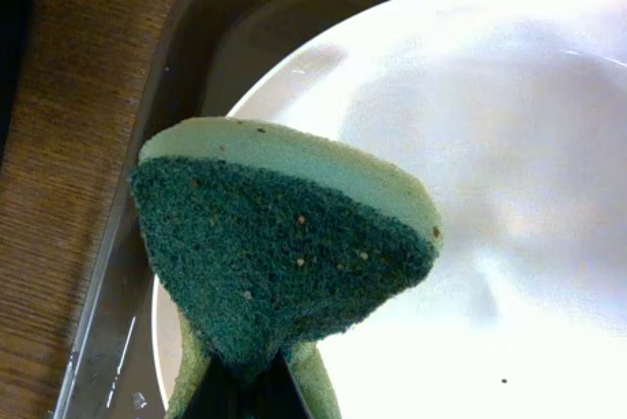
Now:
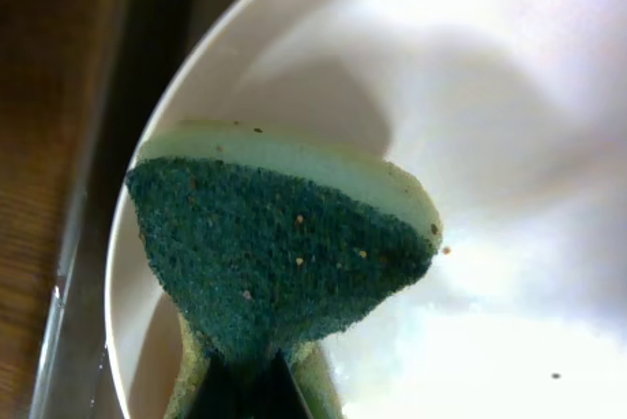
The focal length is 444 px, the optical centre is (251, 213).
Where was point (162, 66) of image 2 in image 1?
hidden
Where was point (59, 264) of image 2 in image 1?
[73, 340]
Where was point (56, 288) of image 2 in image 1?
[70, 361]
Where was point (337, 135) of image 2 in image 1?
hidden
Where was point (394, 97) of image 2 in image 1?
hidden
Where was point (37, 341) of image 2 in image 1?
[48, 404]
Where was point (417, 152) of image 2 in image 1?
hidden
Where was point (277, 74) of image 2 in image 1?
hidden
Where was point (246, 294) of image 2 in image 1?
moved
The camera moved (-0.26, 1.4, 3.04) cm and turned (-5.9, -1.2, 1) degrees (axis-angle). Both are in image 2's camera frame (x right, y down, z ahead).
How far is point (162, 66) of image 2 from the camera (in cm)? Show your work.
Same point in image 1: hidden, so can't triangulate
Estimated depth ≈ 11.9 cm
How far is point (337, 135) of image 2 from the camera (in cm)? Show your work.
Same point in image 1: hidden, so can't triangulate
Estimated depth ≈ 10.2 cm
